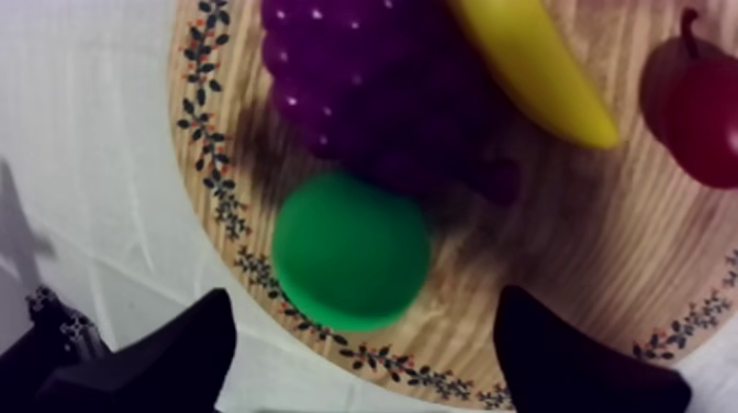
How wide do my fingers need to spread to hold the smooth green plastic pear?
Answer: roughly 6.1 cm
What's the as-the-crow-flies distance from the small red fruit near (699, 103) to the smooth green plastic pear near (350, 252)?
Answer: roughly 13.1 cm
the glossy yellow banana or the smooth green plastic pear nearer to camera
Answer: the glossy yellow banana
